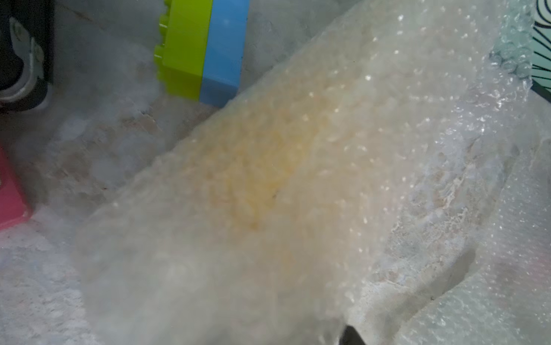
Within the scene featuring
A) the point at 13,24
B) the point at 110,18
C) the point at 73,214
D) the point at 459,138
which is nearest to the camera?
the point at 13,24

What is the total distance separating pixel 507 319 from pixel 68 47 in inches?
16.13

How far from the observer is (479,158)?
252 millimetres

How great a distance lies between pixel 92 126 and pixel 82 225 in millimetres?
50

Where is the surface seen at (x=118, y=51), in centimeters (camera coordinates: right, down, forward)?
(-9.1, -6.5, 15.4)

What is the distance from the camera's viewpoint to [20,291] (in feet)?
0.403

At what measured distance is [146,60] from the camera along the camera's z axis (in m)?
0.159

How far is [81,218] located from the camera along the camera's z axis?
0.444 ft

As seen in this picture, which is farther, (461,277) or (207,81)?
(461,277)

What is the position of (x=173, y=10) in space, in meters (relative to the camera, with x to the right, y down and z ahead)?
(-0.053, -0.078, 0.139)

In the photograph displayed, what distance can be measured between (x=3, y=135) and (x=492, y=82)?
40.7 cm

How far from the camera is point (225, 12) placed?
148mm

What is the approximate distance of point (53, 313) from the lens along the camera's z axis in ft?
0.412

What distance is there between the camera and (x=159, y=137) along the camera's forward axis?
0.508 feet

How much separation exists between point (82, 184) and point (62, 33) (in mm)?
78

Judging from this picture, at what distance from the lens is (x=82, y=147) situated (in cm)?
14.1

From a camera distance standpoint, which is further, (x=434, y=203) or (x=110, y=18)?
(x=434, y=203)

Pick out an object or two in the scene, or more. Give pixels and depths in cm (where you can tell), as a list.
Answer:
- green-and-blue block [203, 33]: 14.3 cm
- bubble-wrap sleeve [280, 181]
